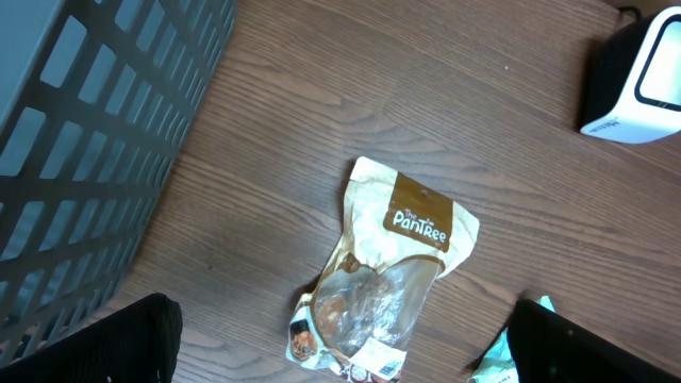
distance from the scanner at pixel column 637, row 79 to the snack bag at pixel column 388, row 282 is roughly 326mm
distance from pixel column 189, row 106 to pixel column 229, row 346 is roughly 241mm
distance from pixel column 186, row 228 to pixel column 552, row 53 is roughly 466mm
